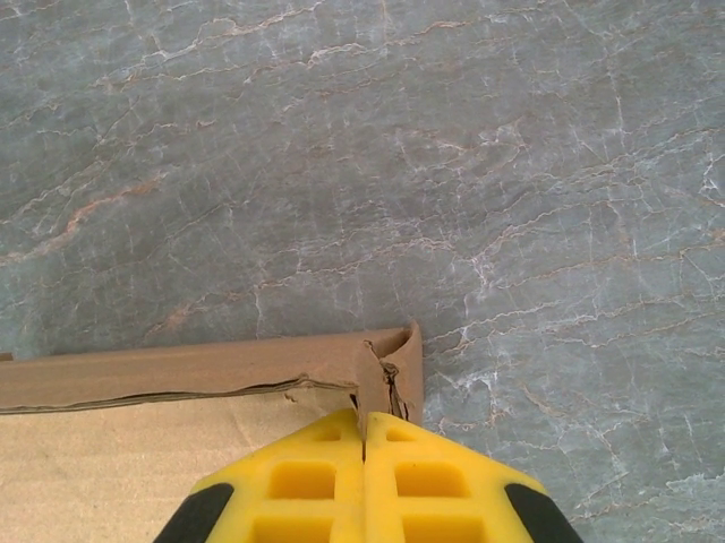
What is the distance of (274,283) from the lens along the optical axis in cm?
29.9

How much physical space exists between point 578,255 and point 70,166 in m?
0.37

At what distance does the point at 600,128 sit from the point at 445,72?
105mm

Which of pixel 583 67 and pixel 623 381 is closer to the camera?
pixel 623 381

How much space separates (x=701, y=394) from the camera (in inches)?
9.83

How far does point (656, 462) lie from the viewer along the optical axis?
0.25m

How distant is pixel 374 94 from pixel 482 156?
85 mm

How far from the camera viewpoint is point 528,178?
27.9 centimetres

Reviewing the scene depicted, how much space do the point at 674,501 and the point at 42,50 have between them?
21.31 inches

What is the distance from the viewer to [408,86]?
0.978 feet

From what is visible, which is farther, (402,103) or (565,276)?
(402,103)

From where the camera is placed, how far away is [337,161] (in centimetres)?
30.1

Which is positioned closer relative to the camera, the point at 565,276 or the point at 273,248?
the point at 565,276

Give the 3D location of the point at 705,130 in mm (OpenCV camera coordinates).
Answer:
(204, -83, 264)

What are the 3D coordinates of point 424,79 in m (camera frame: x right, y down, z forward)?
(0.038, -0.127, 0.297)

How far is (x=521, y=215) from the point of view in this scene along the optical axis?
0.28 meters

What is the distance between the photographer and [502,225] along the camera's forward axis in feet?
0.91
